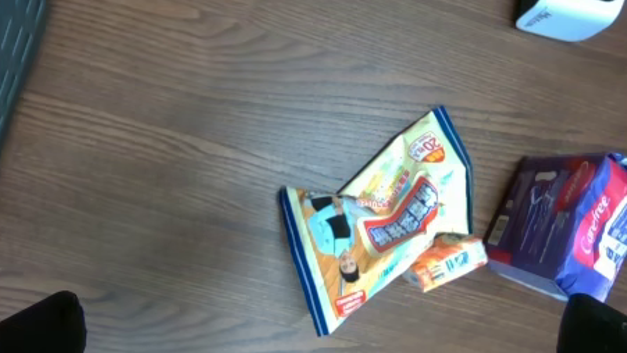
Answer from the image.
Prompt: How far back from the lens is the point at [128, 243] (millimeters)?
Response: It's about 432 mm away.

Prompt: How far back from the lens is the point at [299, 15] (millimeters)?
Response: Its depth is about 460 mm.

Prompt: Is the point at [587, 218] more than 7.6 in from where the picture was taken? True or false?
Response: True.

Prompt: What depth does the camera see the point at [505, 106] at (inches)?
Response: Roughly 19.6 in.

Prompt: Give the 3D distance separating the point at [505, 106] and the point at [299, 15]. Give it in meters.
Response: Around 0.247 m, point to point.

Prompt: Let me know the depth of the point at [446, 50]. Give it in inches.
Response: Approximately 19.1 in.

